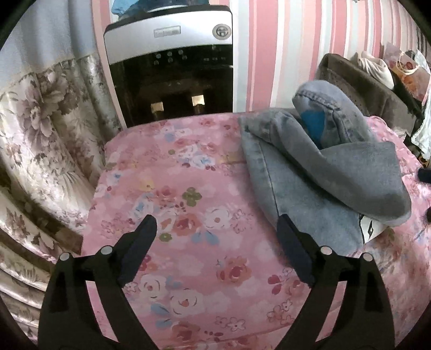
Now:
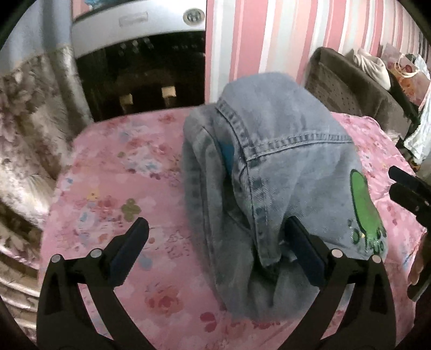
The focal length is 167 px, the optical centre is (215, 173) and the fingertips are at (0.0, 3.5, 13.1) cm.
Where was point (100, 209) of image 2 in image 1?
[158, 198]
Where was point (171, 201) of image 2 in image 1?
[229, 187]
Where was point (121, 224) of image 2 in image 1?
[184, 209]
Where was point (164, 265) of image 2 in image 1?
[231, 240]
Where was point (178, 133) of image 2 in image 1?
[221, 134]
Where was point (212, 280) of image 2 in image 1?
[274, 247]
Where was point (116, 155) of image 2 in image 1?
[167, 152]
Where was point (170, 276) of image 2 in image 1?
[237, 248]
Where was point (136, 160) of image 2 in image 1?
[188, 156]
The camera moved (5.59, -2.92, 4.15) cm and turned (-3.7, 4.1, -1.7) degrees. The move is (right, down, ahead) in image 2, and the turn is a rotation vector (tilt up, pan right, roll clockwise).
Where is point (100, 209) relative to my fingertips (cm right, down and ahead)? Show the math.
Match in image 1: (158, 198)
Lens distortion: too large to triangulate
Estimated depth ~ 17.9 cm
Right of the camera ~ -15.3 cm
Down from the camera ~ 4.9 cm
Offset = (right, down, depth) - fingertips = (-15.3, 4.9, 17.9) - (0.0, 3.5, 13.1) = (-15.3, 1.4, 4.8) cm
Between the fingers? no
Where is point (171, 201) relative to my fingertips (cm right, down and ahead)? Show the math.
Match in image 1: (229, 187)
Lens distortion: small
With the camera's turn undone = (229, 187) rotated by (3.7, -4.1, 1.7) degrees = (217, 176)
Shift in x = 217 - 171 = 46 px
Pixels from centre = 217 - 215 = 2 px
Depth = (focal length * move right - pixels from centre * move ahead) / shift = (167 * 5.59 - 2 * 4.15) / 46 = (933.53 - 8.3) / 46 = 925.23 / 46 = 20.1 cm
Right of the camera ~ -5.5 cm
Down from the camera ~ 3.5 cm
Offset = (right, down, depth) - fingertips = (-5.5, 3.5, 20.1) - (0.0, 3.5, 13.1) = (-5.5, 0.0, 7.0) cm
Between the fingers? no
